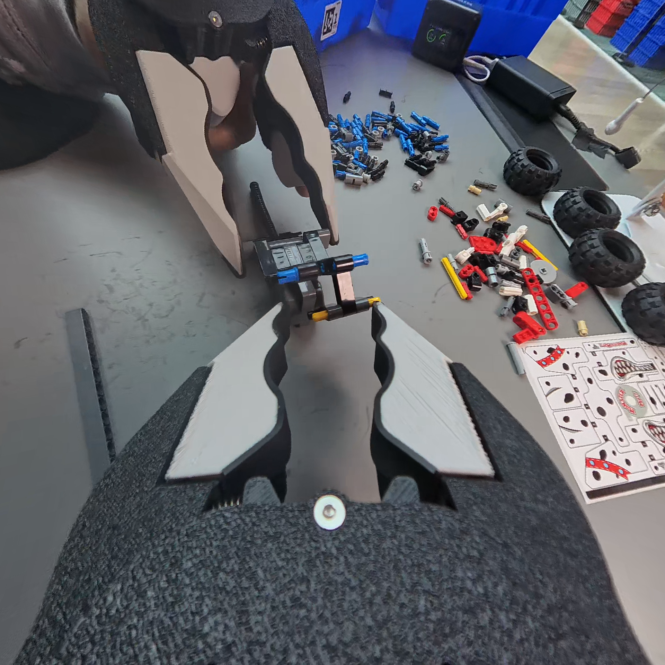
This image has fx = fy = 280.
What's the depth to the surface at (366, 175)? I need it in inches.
The surface at (366, 175) sits about 10.2 in away.
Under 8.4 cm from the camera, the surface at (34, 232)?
nope
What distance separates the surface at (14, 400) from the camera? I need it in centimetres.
It's about 14.1 cm away.
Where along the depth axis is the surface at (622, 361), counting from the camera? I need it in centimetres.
Close to 21.9 cm.
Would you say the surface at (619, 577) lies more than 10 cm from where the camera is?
yep
